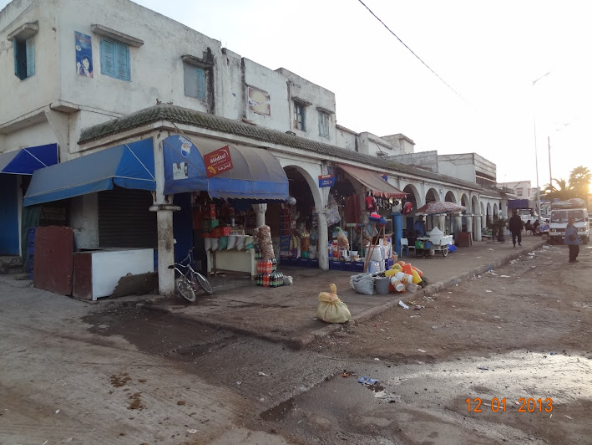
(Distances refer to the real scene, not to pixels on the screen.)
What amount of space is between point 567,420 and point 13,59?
562 inches

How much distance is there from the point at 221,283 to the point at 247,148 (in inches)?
135

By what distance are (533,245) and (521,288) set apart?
528 inches

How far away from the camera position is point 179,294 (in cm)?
833

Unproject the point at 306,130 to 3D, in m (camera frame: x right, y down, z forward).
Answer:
(0.53, -4.47, 18.95)

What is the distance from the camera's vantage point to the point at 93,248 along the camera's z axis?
943 centimetres

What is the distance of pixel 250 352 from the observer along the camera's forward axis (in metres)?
5.23

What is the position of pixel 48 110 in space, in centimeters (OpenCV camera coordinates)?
(-614, -276, 968)

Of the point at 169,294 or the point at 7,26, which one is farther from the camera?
the point at 7,26

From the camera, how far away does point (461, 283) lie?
35.2ft

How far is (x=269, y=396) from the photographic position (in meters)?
3.96

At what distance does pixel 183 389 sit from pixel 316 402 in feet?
4.55

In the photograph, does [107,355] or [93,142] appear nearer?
[107,355]

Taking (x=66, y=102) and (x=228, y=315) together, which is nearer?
(x=228, y=315)

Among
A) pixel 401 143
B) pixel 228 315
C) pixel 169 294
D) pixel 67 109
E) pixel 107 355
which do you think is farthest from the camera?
pixel 401 143

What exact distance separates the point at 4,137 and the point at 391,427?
45.9 feet

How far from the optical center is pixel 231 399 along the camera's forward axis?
12.7 ft

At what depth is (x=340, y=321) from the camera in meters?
6.18

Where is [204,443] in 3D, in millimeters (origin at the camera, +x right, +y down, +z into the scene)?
(-702, 1703, 3016)

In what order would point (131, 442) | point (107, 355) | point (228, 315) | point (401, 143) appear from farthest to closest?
point (401, 143), point (228, 315), point (107, 355), point (131, 442)

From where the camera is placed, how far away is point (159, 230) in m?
8.19

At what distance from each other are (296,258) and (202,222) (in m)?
4.11

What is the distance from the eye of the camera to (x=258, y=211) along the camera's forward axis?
424 inches
